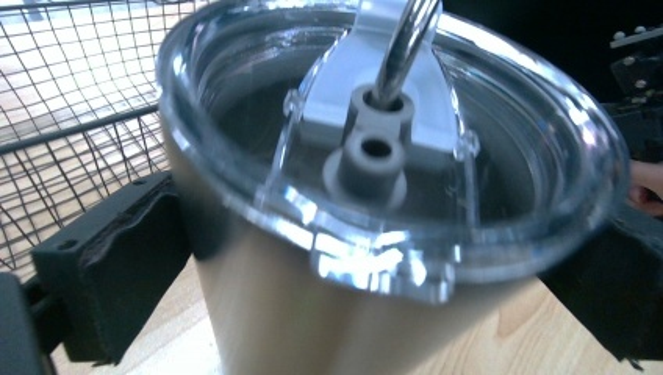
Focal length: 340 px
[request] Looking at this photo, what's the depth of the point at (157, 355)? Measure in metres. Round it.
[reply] 0.17 m.
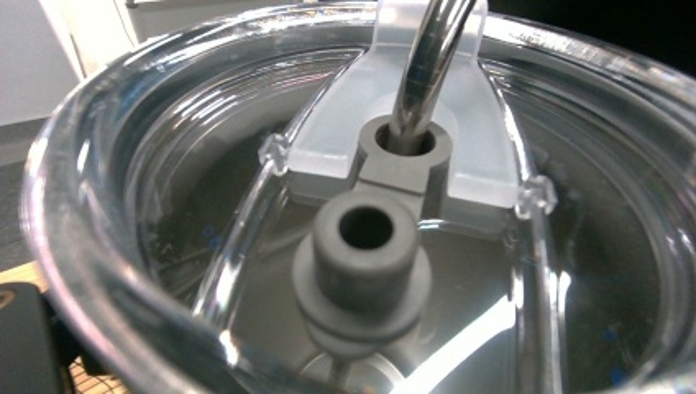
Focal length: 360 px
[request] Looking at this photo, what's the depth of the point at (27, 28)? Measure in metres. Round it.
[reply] 1.18 m.
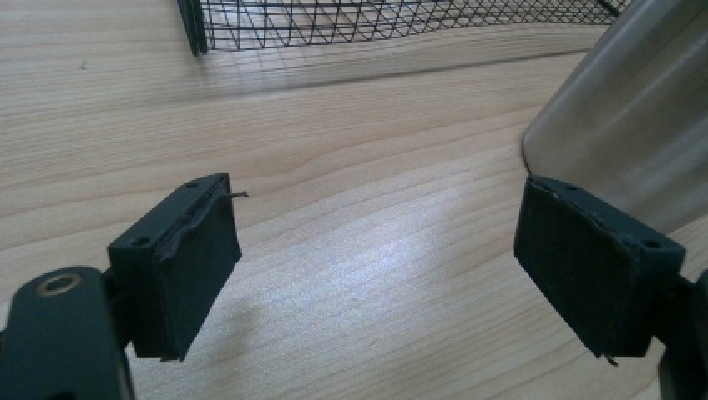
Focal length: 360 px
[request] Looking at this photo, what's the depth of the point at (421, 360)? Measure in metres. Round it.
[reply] 0.13 m.
